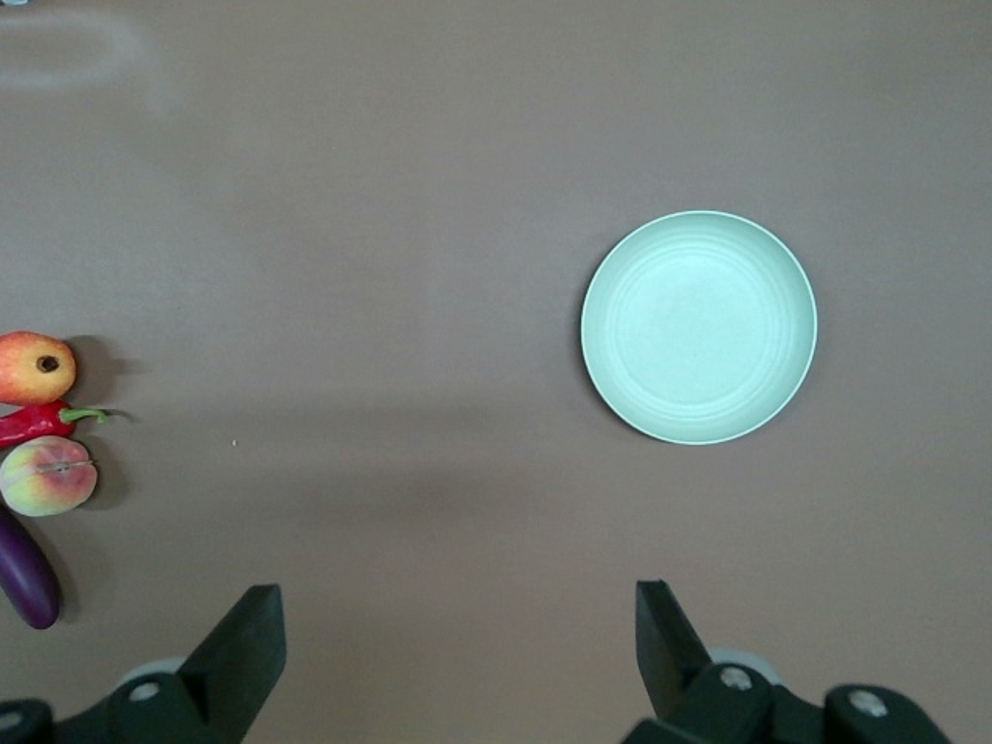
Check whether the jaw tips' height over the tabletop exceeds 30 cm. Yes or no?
Yes
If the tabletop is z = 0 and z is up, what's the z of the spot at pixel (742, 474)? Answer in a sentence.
It's 0.0 cm up.
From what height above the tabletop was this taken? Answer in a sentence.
The camera is at 61.0 cm.
